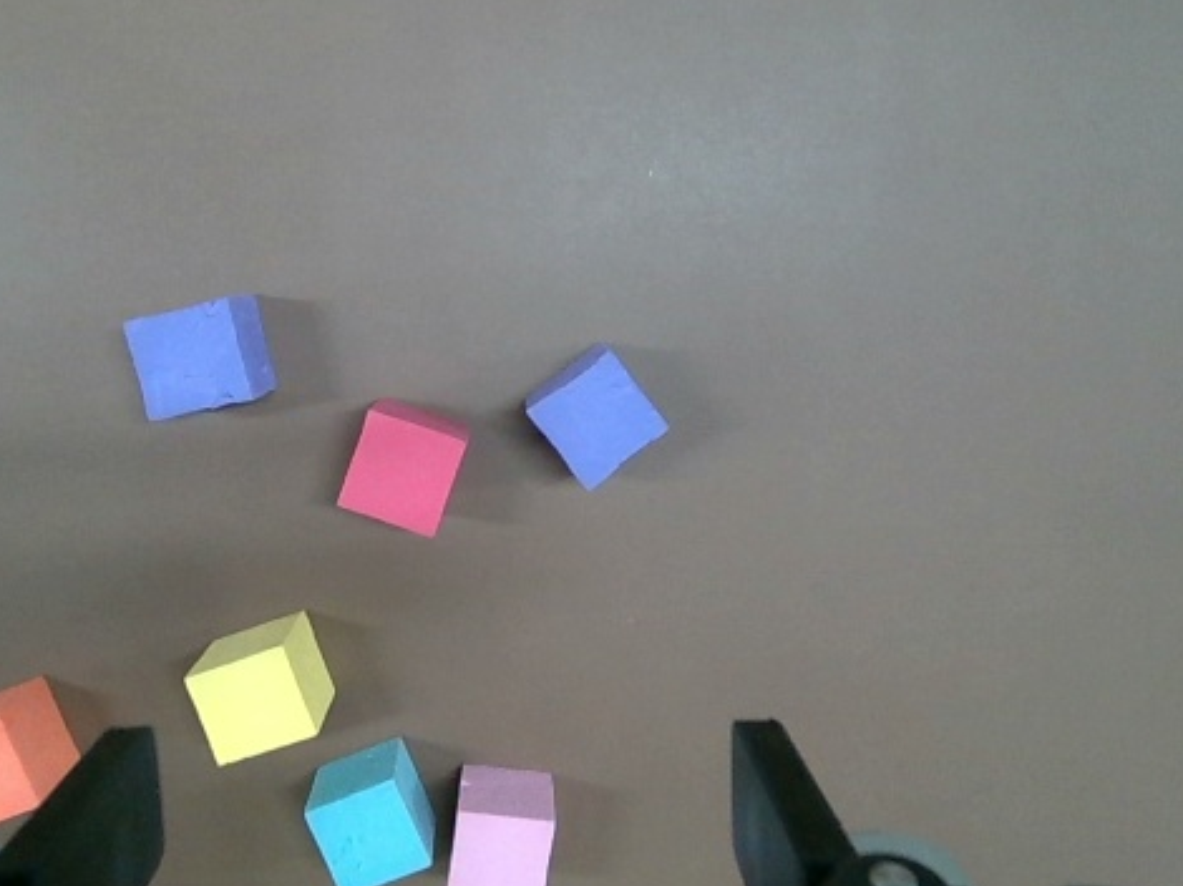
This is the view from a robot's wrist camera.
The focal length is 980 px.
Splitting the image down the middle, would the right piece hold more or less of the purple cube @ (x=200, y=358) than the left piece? less
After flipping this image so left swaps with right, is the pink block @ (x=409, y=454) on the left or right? right
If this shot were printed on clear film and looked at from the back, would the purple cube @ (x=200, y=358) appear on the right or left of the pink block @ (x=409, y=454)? right
